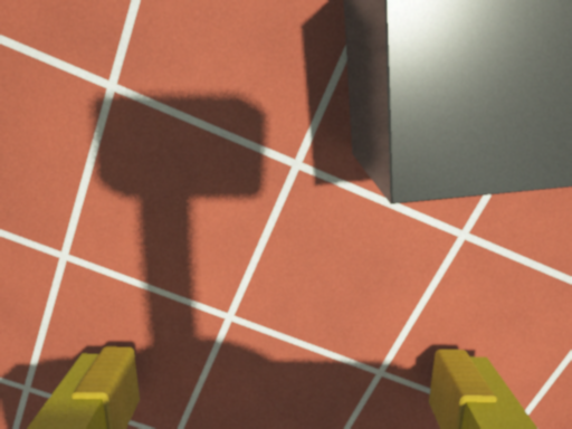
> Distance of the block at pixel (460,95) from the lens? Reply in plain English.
Roughly 64 millimetres.
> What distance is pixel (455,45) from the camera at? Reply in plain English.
Around 61 millimetres.
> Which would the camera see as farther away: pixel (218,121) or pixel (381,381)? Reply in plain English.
Farther: pixel (381,381)
